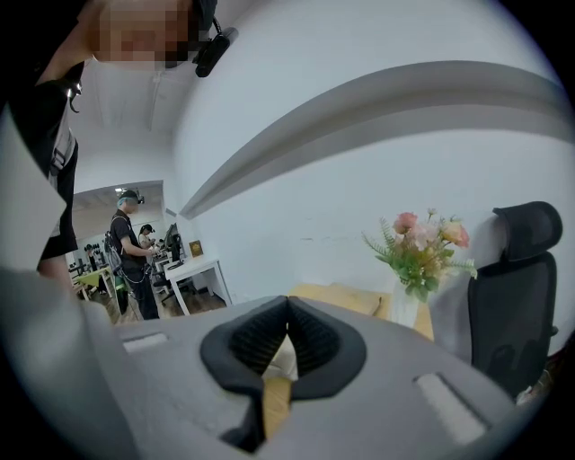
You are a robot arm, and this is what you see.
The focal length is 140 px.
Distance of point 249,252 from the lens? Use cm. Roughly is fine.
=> 104
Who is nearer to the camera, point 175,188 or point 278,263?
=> point 278,263
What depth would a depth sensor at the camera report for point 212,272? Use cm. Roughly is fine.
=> 175
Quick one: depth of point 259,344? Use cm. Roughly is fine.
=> 7
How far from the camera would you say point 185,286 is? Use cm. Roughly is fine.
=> 243
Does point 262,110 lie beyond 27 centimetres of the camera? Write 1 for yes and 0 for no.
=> 1
